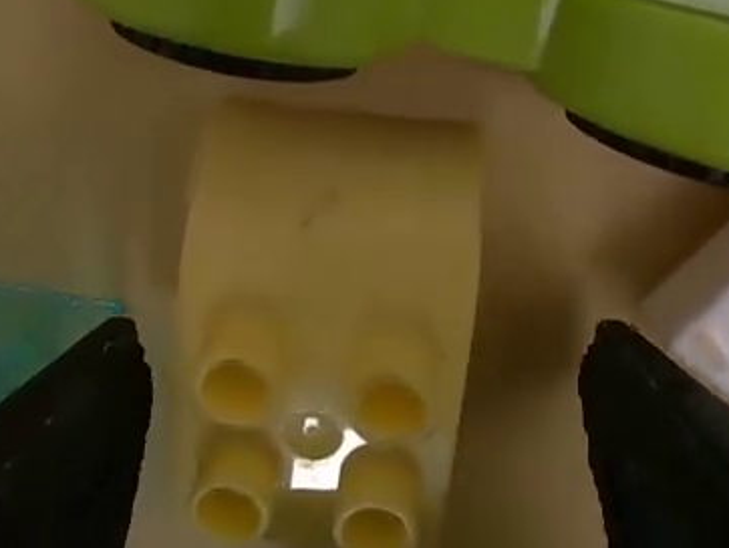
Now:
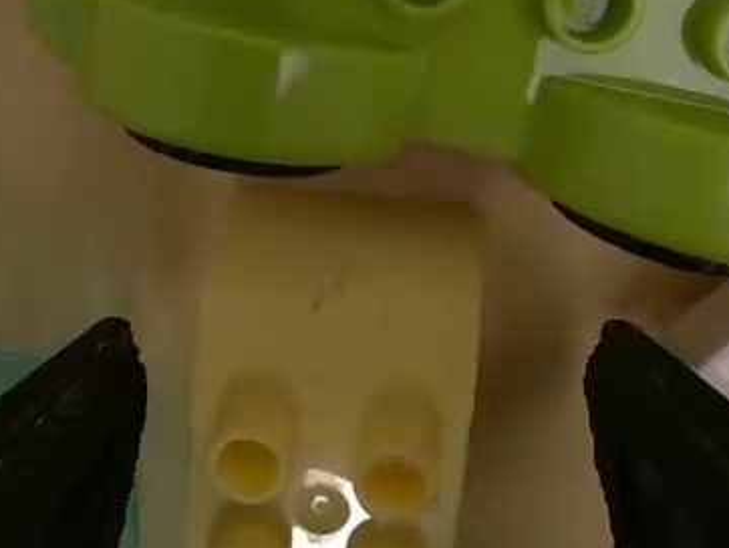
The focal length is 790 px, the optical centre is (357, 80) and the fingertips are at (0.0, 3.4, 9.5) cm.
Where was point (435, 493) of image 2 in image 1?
[431, 416]
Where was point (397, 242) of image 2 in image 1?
[396, 162]
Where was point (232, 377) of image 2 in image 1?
[219, 298]
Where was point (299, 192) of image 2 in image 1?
[292, 110]
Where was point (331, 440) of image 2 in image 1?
[322, 362]
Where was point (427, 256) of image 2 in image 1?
[428, 180]
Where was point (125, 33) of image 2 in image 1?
out of view
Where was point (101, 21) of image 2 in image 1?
out of view
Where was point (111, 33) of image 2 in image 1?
out of view
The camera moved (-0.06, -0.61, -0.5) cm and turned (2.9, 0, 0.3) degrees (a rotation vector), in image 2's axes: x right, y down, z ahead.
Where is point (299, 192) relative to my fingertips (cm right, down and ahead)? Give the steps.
Match in image 1: (292, 110)
Lens distortion: small
Corrected for the turn = (292, 110) rotated by (-2.9, 0, -0.3) degrees = (292, 150)
Shift in y = 150 − 192 = -42 px
Pixels from centre = 150 − 80 = 70 px
Depth = (focal length × move down − pixels from centre × move ahead) ÷ shift = (790 × (-0.61) − 70 × (-0.5)) ÷ (-42) = (-481.9 − (-35)) ÷ (-42) = -446.9 ÷ (-42) = 10.6 cm
Right of the camera = (x − centre x) × depth ÷ focal length = (299 − 357) × 10.6 ÷ 790 = -0.8 cm
Down from the camera = (y − centre y) × depth ÷ focal length = (192 − 80) × 10.6 ÷ 790 = 1.5 cm
Offset = (right, down, depth) − fingertips = (-0.8, 1.5, 10.6) − (0.0, 3.4, 9.5) = (-0.8, -1.9, 1.1) cm
If I closed now, would that point be between the fingertips? no
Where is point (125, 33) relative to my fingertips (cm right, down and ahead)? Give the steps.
Match in image 1: out of view, so can't triangulate
Depth ≈ 7.5 cm
Right of the camera = (x − centre x) × depth ÷ focal length = (125 − 357) × 7.5 ÷ 790 = -2.2 cm
Down from the camera = (y − centre y) × depth ÷ focal length = (33 − 80) × 7.5 ÷ 790 = -0.4 cm
Offset = (right, down, depth) − fingertips = (-2.2, -0.4, 7.5) − (0.0, 3.4, 9.5) = (-2.2, -3.8, -2.0) cm
If I closed now, would that point be between the fingertips? no
